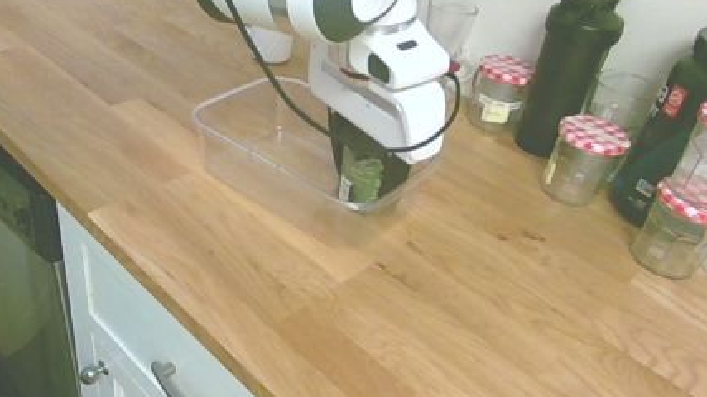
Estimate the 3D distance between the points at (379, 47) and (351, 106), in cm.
10.1
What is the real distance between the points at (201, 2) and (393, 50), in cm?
18.1
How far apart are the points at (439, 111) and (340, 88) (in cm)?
13.1
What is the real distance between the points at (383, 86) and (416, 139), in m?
0.06
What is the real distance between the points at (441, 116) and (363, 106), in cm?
9.0
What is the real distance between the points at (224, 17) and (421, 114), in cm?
20.3
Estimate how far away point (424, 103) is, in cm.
60.1
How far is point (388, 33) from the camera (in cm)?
60.4
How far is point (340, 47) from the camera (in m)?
0.63
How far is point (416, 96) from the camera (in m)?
0.60
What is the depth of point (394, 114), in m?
0.63
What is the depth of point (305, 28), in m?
0.53
